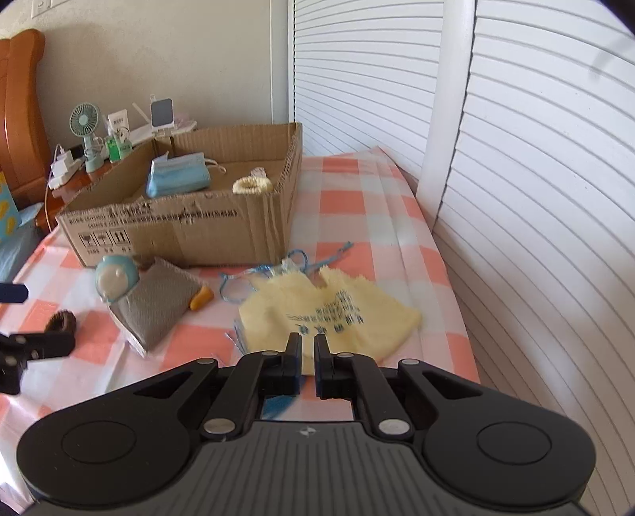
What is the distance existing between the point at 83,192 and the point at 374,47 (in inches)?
20.43

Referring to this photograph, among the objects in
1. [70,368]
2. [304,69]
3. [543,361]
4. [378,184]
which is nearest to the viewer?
[70,368]

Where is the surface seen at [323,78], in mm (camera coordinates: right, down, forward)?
(36, -495, 643)

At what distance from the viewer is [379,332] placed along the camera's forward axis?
0.673ft

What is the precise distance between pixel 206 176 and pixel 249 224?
173 millimetres

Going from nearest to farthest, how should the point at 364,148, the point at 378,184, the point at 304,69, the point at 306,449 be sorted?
the point at 306,449
the point at 378,184
the point at 364,148
the point at 304,69

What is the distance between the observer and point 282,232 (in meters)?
0.243

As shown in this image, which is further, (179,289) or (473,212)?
(473,212)

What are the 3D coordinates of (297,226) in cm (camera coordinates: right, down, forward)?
(-1.3, -4.8, 31.8)

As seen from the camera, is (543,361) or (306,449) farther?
(543,361)

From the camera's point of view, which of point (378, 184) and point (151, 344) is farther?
point (378, 184)

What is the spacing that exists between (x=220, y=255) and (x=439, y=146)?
0.942 ft

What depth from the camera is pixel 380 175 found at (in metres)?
0.416

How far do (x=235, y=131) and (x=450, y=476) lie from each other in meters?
0.462

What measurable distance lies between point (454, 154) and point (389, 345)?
0.249 m

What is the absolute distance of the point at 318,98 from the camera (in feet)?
2.315

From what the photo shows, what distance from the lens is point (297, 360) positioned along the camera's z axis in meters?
0.106

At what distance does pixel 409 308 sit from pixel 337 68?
603 millimetres

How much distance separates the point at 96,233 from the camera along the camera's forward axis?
9.35 inches

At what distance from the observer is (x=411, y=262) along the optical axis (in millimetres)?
273

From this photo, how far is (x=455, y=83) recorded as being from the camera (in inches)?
10.06

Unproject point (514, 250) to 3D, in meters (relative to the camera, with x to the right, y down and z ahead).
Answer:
(0.216, -0.022, 0.257)

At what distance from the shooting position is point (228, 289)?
10.01 inches
